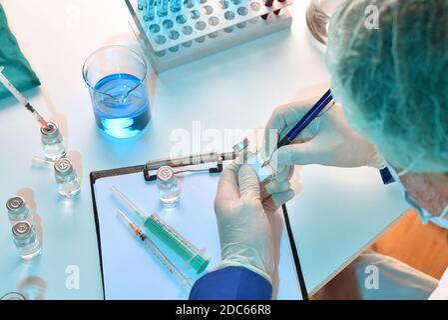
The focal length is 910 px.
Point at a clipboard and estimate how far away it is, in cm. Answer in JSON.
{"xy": [186, 219], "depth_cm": 99.3}
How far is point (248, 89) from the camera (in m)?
1.086
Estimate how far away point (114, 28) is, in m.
1.128
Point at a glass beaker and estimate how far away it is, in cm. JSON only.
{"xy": [118, 91], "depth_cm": 105.3}
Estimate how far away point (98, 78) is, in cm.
106.6
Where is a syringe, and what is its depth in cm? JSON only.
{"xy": [168, 236], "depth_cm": 97.2}
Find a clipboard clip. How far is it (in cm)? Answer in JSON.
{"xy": [194, 162], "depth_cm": 102.6}
